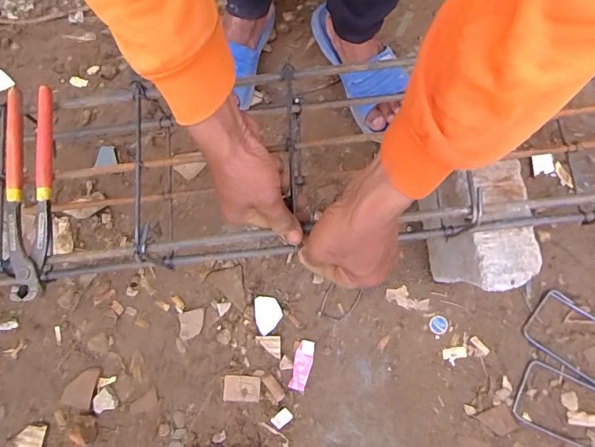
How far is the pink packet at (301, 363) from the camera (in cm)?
64.0
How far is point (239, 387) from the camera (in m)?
0.631
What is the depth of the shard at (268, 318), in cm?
65.5
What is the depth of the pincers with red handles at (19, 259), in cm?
43.1
